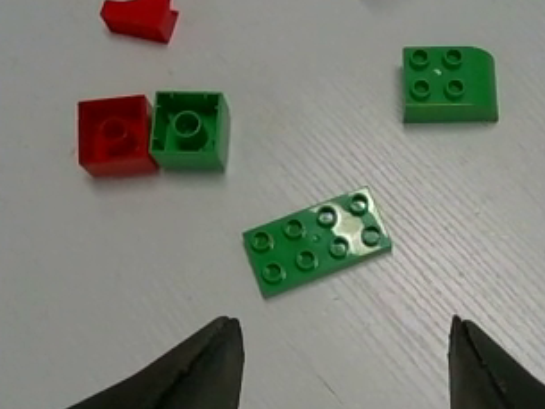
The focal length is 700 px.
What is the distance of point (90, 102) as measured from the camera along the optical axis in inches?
13.65

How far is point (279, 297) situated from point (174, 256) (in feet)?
0.179

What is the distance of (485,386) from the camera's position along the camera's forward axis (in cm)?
10.1

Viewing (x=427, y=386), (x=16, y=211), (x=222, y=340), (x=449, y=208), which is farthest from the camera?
(x=16, y=211)

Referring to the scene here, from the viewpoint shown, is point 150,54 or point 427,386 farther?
point 150,54

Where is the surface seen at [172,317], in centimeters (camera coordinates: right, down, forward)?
(-4.6, 5.3, 33.2)

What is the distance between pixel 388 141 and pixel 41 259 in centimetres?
17.6

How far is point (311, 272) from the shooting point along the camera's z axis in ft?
1.058

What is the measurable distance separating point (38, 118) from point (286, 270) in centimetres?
15.0

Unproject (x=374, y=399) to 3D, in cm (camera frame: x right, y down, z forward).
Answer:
(4.6, 8.8, 30.8)

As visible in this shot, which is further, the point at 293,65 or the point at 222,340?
the point at 293,65

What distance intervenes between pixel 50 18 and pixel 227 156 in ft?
0.403

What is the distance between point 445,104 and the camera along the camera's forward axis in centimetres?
32.8

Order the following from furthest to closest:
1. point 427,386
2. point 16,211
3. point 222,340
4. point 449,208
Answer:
point 16,211
point 449,208
point 427,386
point 222,340

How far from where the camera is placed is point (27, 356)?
1.100 feet

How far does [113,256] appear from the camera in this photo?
34.5 cm

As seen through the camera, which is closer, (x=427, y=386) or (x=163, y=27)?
(x=427, y=386)

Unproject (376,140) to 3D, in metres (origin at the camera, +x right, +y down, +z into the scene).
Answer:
(0.052, -0.032, 0.347)

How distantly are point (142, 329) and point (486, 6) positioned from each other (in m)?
0.238

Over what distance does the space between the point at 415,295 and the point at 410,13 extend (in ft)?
0.490

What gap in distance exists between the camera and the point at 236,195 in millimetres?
347

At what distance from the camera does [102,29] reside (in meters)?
0.385

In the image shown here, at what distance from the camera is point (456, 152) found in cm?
34.0
